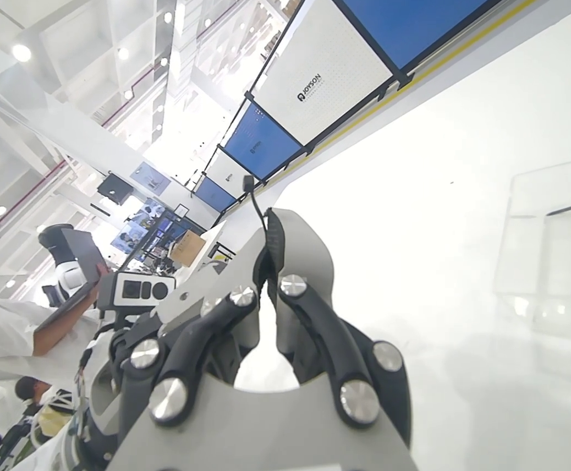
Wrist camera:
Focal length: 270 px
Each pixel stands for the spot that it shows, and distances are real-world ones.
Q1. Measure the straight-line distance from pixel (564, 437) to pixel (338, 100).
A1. Around 283.3 centimetres.

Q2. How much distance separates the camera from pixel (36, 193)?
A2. 426.8 centimetres.

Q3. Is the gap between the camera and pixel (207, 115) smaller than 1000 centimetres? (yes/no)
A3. yes

